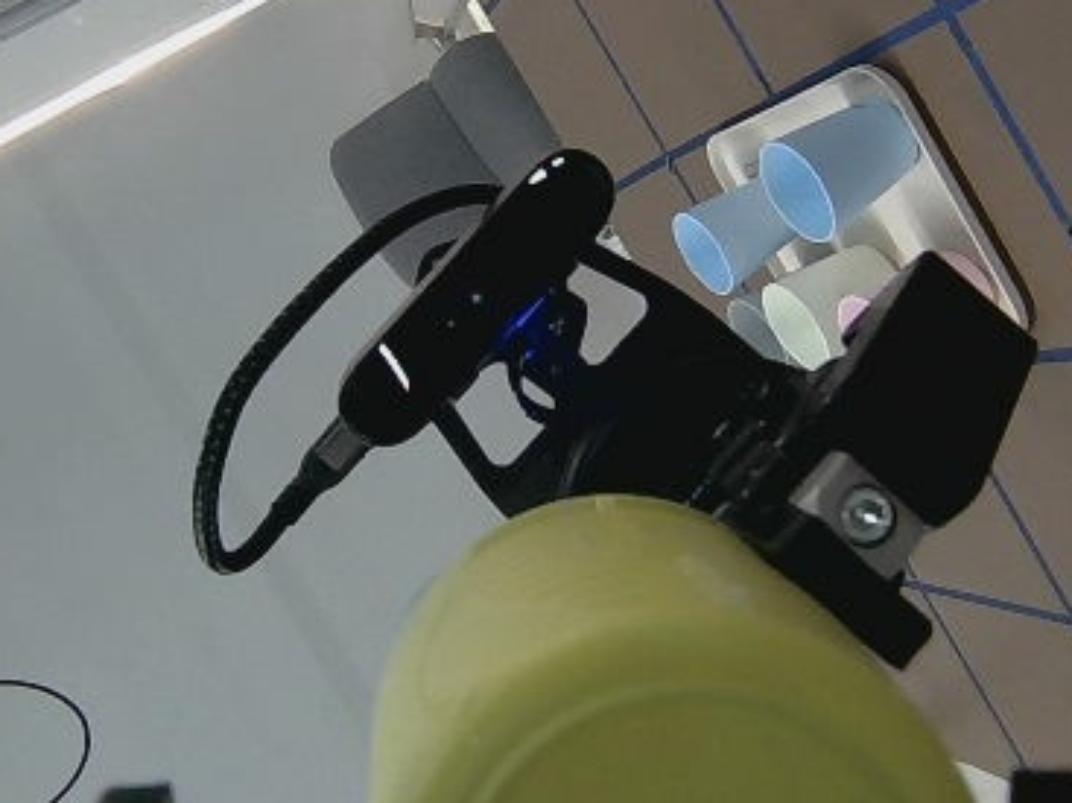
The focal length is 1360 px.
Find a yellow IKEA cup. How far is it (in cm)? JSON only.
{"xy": [664, 798], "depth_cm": 14.2}
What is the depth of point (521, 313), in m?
0.329
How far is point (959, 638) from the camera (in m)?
1.296
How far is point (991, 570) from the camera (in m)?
1.159
